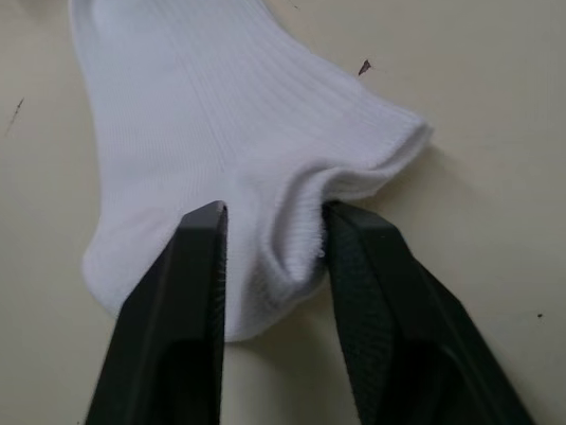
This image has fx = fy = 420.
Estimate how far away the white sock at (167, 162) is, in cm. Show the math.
Actual size ~ 10.8 cm
Opposite edges: (87, 252), (285, 31)
Apparent size = sqrt((285 - 87)**2 + (252 - 31)**2) = 297 px
Depth = focal length * actual size / apparent size = 420 * 10.8 / 297 = 15.3 cm
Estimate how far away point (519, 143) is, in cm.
11.2
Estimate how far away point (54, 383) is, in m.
0.116
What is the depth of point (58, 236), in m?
0.144
